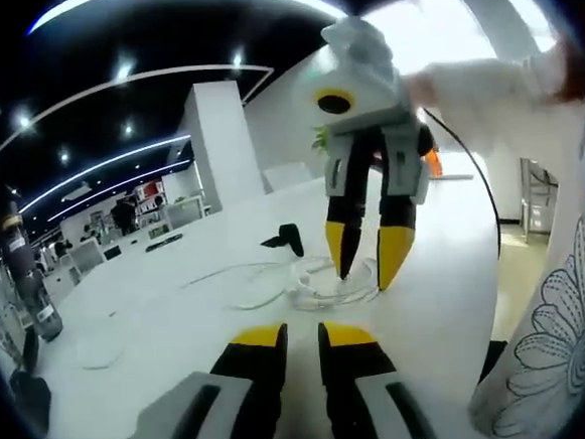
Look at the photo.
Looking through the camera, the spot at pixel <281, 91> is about 2702 mm away.
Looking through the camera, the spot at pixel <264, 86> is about 2986 mm away.
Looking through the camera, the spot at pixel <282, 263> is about 255 mm away.
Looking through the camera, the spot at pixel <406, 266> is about 163 mm away.
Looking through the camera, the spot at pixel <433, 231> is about 202 mm away.
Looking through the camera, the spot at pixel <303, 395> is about 80 mm away.
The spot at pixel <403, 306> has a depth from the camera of 119 mm.
